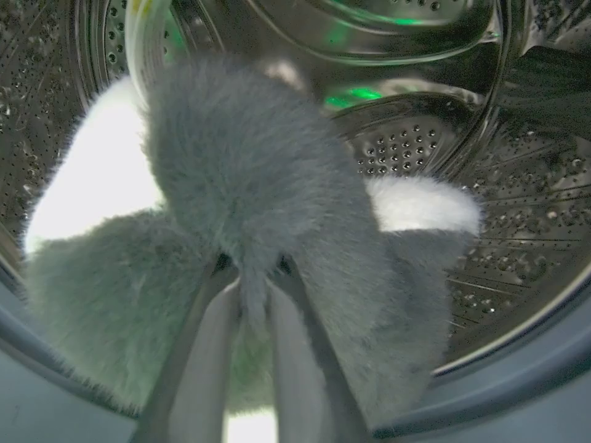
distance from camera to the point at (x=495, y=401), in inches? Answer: roughly 6.1 in
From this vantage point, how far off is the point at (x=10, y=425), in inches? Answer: roughly 4.7 in
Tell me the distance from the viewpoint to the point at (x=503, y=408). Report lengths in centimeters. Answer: roughly 15.0 cm
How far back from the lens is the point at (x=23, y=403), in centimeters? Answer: roughly 13.0 cm
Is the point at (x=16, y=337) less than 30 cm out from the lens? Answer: yes
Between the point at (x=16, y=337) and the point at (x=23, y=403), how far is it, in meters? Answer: roughly 0.034 m
